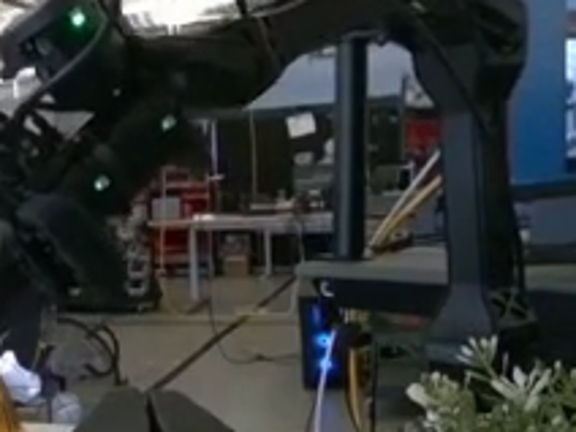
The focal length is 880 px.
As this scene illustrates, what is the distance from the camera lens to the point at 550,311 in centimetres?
89.1

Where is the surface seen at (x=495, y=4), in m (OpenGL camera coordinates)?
(0.151, 0.161, -0.740)

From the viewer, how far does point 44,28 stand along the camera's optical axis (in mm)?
509

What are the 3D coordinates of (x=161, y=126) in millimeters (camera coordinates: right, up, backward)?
(-79, 56, -549)

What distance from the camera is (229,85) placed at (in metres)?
0.581

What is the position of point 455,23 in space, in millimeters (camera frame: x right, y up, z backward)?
(119, 145, -725)

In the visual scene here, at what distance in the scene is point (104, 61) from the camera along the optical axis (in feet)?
1.710

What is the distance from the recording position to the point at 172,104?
549mm

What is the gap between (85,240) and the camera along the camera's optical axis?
0.498 metres

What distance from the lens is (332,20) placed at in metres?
0.653

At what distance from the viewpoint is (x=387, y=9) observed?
0.697 meters

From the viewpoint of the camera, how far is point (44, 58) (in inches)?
20.24
